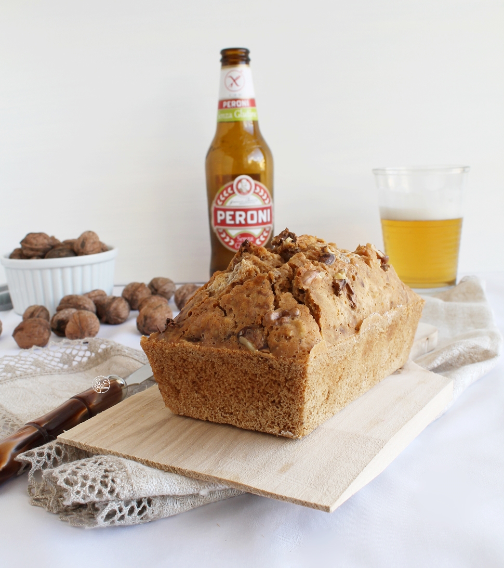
**width of the amber beer bottle at (238, 166)? Use a full sentence.**
The real-world width of the amber beer bottle at (238, 166) is close to 6.3 centimetres.

**need width of the clear drinking glass at (423, 221)
Use a full sentence.**
The clear drinking glass at (423, 221) is roughly 7.3 centimetres across.

**What's the end-to-end length of the clear drinking glass at (423, 221)? Use a full sentence.**
The estimate for the length of the clear drinking glass at (423, 221) is 11.1 centimetres.

**In the real world, how wide is the loaf cake at (286, 335)? Use a full sentence.**
The physical width of the loaf cake at (286, 335) comes out to 12.0 centimetres.

**Depth estimate for the clear drinking glass at (423, 221), please. Use a full sentence.**
The z-distance from the camera to the clear drinking glass at (423, 221) is 76.9 centimetres.

**I'd like to know the distance between the whole walnut at (77, 303) and the loaf cake at (286, 335). Use a full sentence.**
A straight line from the whole walnut at (77, 303) to the loaf cake at (286, 335) would be 31.3 centimetres long.

